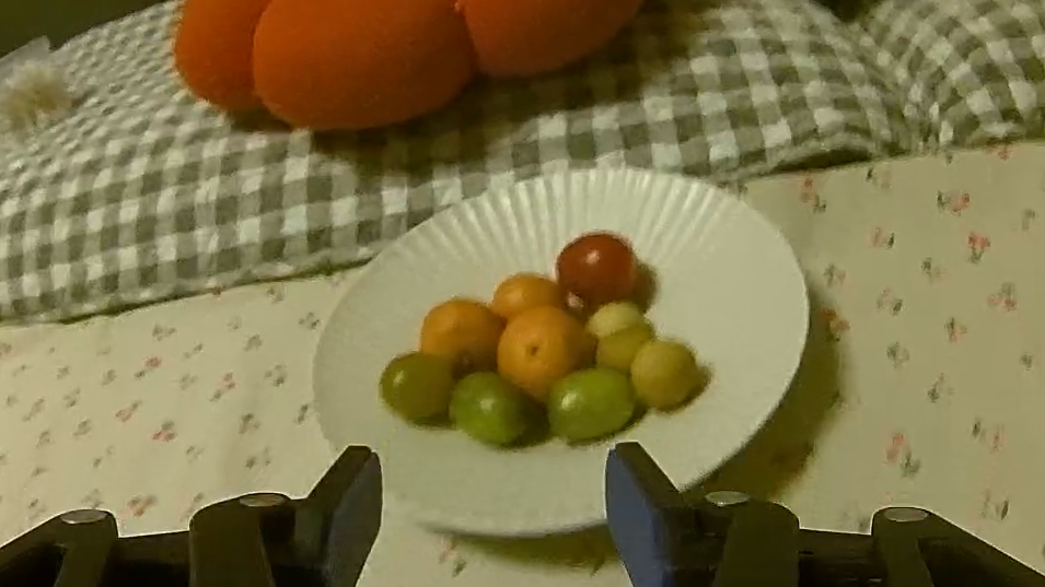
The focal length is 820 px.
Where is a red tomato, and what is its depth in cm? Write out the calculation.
Position in the image: (600, 269)
Edges: (559, 281), (635, 257)
Span in the image = √((635 − 559)² + (281 − 257)²) = 80 px
Physical span ≈ 3.6 cm
Depth = focal length × physical span ÷ span in the image = 820 × 3.6 ÷ 80 = 36.9 cm
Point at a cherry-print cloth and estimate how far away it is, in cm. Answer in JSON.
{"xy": [1013, 363], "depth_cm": 29.4}
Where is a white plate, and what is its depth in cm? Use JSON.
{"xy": [733, 298], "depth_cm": 33.8}
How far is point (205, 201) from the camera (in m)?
0.487
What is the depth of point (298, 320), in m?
0.444
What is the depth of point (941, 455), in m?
0.275
